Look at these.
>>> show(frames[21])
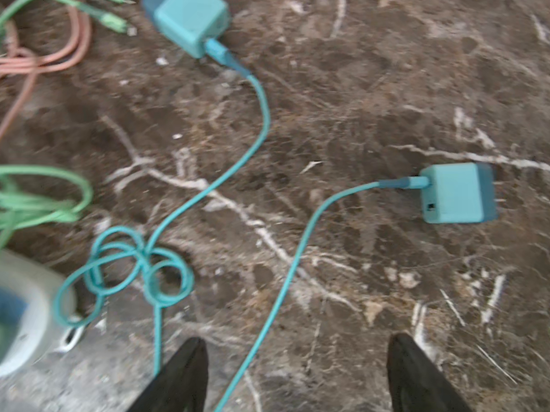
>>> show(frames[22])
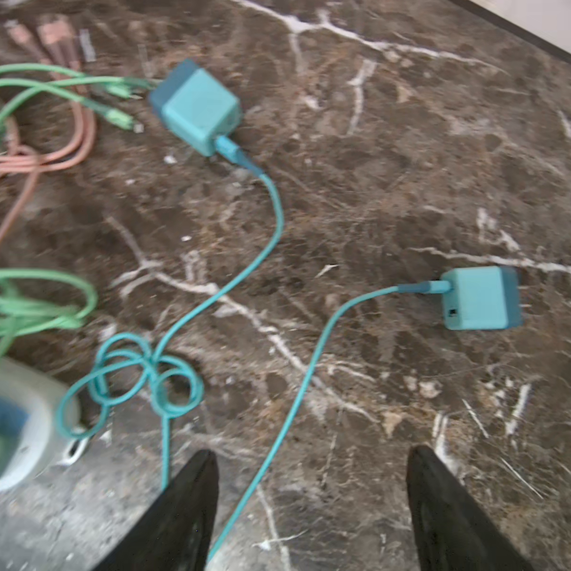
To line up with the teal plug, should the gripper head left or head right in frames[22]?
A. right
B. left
B
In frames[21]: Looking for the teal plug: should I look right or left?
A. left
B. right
A
